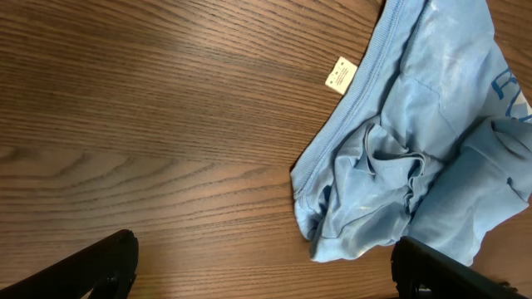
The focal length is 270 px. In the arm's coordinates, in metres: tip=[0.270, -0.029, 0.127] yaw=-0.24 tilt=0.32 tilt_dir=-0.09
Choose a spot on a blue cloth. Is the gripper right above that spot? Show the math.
Blue cloth: at (431, 100)
Spot straight below the gripper: (212, 125)
Error right in the image ≈ 0.195 m
Error up in the image ≈ 0.015 m
Image right, in the arm's axes = (cos(yaw), sin(yaw)) = (cos(-0.24), sin(-0.24)) = (0.971, -0.238)
Image up, in the arm's axes = (-sin(yaw), cos(yaw)) = (0.238, 0.971)
Move = error right × image right + error up × image up = 0.195 × (0.971, -0.238) + 0.015 × (0.238, 0.971) = (0.193, -0.032) m
Goal = tip + move = (0.270, -0.029) + (0.193, -0.032) = (0.463, -0.061) m
Distance to move = √(0.193² + (-0.032)²) = 0.196 m
Lined up (within 0.02 m)? 0.196 ≥ 0.02, so no
